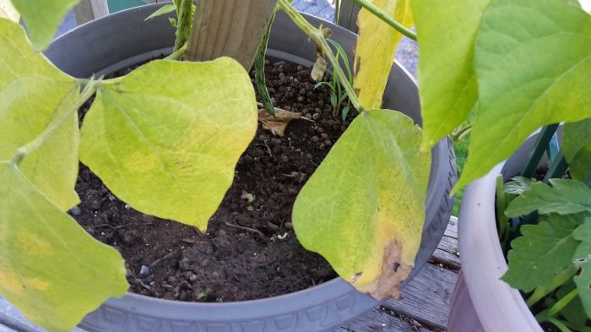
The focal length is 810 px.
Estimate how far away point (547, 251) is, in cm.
51.2
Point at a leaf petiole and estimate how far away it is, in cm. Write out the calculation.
Pixel: (57, 122)
Edges: (12, 164), (99, 81)
Apparent span = √((99 − 12)² + (164 − 81)²) = 120 px
Real span ≈ 6.6 cm
Depth = focal length × real span ÷ apparent span = 810 × 6.6 ÷ 120 = 44.5 cm
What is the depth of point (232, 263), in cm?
57.4
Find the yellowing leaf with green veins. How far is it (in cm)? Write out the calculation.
Pixel: (368, 203)
Edges: (355, 285), (383, 110)
Apparent span = √((383 − 355)² + (285 − 110)²) = 177 px
Real span ≈ 11.0 cm
Depth = focal length × real span ÷ apparent span = 810 × 11.0 ÷ 177 = 50.3 cm
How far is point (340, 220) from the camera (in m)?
0.496
